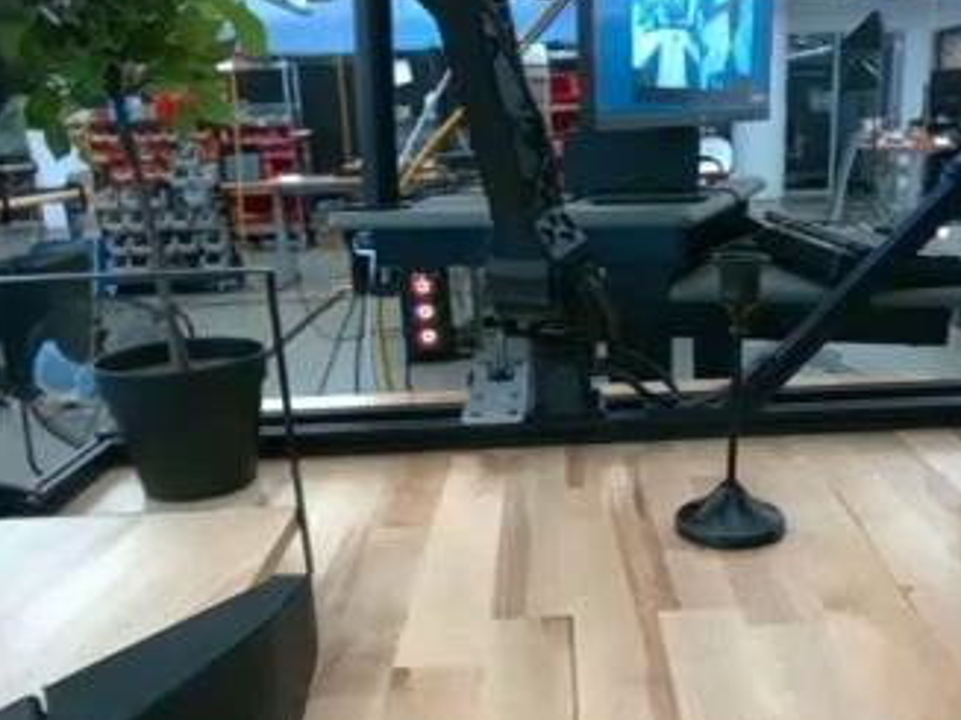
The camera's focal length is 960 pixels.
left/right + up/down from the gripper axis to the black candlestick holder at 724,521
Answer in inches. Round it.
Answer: right: 3 inches; down: 7 inches
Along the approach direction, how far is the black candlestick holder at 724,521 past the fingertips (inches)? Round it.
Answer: ~16 inches
